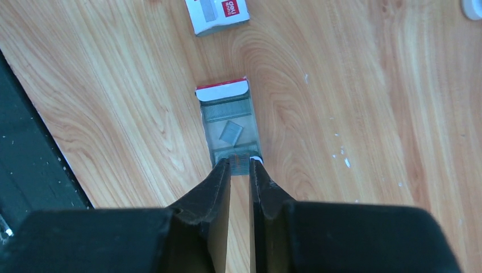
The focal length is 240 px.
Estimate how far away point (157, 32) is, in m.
0.173
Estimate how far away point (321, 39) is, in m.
0.180
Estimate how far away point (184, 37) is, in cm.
17.5
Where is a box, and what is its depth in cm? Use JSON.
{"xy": [228, 116], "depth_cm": 18.5}
